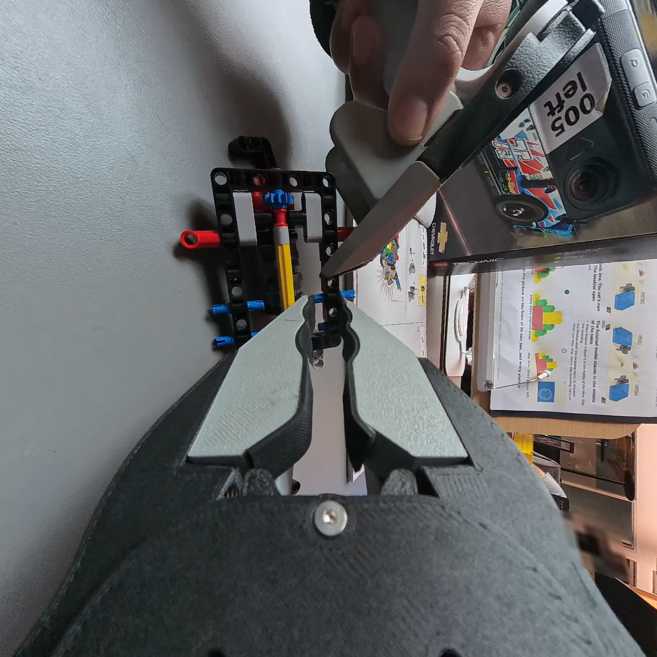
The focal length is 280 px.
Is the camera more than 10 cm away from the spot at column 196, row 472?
no
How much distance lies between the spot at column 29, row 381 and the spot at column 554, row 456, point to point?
341.2 cm
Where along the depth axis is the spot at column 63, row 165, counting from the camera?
9.3 cm
